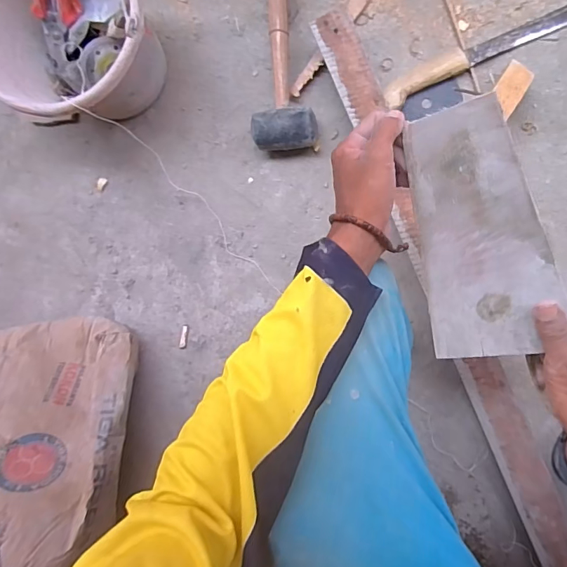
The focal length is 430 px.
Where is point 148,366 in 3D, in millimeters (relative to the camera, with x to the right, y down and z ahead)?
(-212, 132, 739)

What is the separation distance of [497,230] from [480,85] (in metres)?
0.376

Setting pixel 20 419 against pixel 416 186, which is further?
pixel 20 419

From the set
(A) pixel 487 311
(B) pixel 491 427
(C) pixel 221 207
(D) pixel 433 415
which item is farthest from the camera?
(C) pixel 221 207

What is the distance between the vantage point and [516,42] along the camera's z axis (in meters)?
0.570

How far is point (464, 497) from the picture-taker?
24.37 inches

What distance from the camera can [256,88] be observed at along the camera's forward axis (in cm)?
68.3

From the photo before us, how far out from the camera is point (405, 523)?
348 millimetres

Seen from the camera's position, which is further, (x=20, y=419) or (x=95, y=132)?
(x=95, y=132)

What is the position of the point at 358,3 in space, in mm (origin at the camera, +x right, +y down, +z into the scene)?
(118, -429, 629)

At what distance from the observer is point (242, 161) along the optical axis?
0.687 meters

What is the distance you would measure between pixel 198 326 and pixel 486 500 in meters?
0.510

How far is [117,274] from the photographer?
0.751 metres

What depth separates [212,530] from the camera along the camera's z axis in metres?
0.298

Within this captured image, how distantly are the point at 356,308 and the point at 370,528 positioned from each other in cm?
17.8

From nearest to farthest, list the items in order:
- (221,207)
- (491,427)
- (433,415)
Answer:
(491,427), (433,415), (221,207)

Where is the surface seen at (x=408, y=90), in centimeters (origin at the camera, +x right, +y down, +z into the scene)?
(18.4, -28.2, 59.4)

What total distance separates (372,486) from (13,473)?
0.478 m

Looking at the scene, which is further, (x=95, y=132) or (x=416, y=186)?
(x=95, y=132)

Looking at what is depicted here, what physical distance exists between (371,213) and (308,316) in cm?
9.9

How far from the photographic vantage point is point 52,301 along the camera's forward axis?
0.772 meters

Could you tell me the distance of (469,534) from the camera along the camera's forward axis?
2.036 ft

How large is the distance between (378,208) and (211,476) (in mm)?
236
